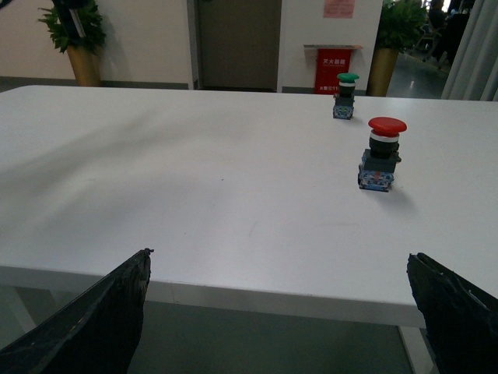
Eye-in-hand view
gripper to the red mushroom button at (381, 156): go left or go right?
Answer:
Right
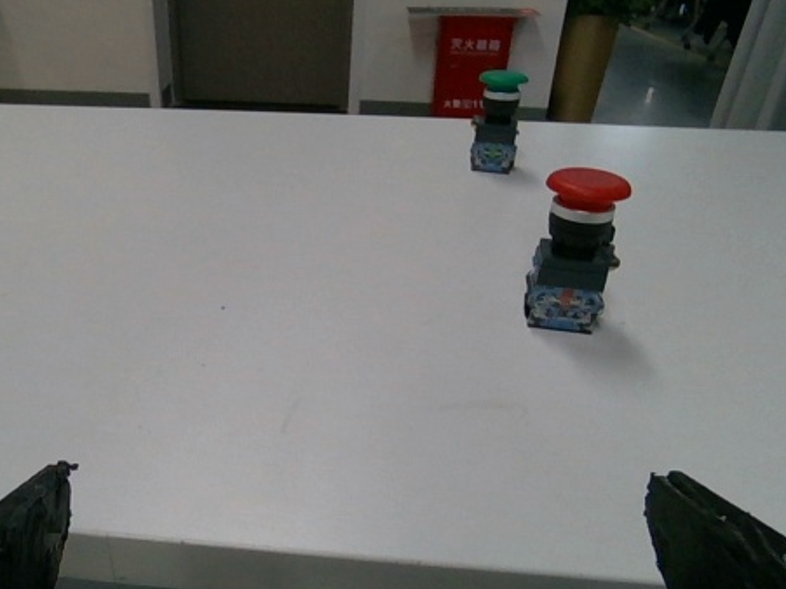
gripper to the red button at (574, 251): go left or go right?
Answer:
Right
